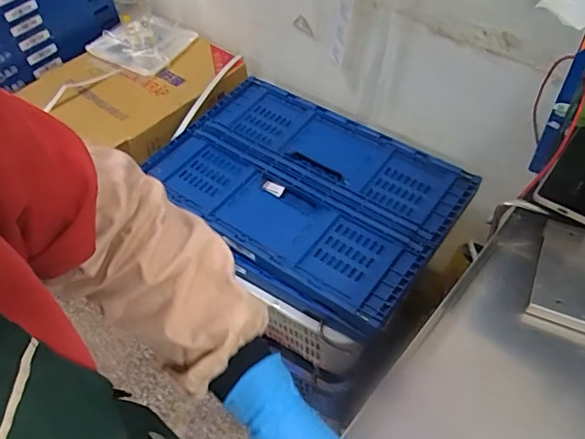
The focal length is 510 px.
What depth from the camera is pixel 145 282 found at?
0.404m

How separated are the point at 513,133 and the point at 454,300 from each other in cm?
45.8

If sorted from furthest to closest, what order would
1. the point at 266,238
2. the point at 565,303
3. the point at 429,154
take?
1. the point at 429,154
2. the point at 266,238
3. the point at 565,303

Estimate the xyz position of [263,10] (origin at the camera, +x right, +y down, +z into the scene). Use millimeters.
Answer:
(-65, -475, 1157)

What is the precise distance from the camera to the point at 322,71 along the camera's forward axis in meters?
1.153

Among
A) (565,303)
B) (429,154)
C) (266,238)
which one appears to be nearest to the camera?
(565,303)

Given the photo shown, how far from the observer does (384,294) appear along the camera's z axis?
858 mm

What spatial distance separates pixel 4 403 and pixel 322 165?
0.869 meters

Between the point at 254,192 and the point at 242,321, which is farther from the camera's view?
the point at 254,192

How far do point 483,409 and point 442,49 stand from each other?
0.645m

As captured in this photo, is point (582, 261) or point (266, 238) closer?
point (582, 261)

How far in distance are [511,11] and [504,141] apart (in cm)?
24.8

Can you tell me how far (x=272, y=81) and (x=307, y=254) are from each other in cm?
53.3

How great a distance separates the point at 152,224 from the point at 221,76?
0.849 meters

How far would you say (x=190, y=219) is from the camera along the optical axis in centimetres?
47.1

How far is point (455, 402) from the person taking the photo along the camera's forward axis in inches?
22.38

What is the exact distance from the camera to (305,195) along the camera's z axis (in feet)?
3.285

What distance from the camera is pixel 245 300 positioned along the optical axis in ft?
1.322

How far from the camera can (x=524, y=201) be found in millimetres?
660

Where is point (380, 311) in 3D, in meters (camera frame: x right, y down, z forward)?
(0.144, 0.150, 0.833)

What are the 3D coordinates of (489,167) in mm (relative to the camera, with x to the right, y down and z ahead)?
(394, -104, 1020)

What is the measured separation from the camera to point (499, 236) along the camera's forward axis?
0.716m

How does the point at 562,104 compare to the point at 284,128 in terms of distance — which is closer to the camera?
the point at 562,104
